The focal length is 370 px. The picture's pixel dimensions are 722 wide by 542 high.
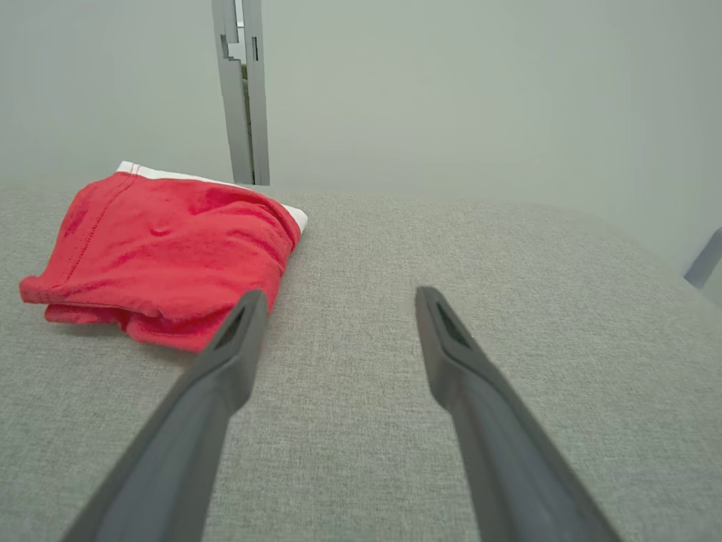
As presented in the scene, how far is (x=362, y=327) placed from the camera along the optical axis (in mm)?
255

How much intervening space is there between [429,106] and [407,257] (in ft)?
1.487

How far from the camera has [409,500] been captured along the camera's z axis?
175mm

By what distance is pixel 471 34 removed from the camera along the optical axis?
0.610 meters

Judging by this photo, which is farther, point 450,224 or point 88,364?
point 450,224

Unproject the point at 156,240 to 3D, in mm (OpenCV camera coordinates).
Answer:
(-137, -20, 237)

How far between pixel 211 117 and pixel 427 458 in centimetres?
69.3

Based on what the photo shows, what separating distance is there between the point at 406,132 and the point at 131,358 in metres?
0.621

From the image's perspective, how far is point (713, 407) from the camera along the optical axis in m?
0.241

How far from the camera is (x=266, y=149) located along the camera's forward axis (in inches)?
28.25

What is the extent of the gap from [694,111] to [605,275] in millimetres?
567

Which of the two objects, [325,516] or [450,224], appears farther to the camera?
[450,224]

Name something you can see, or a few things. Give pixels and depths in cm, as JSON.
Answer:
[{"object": "garment", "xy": [170, 256], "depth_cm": 23.3}]

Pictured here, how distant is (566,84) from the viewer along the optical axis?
654 mm

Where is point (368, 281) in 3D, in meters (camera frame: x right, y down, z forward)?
(0.005, 0.009, 0.294)

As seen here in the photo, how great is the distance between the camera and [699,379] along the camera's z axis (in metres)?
0.259

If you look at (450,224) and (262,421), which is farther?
(450,224)

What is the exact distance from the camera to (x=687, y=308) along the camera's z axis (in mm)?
327
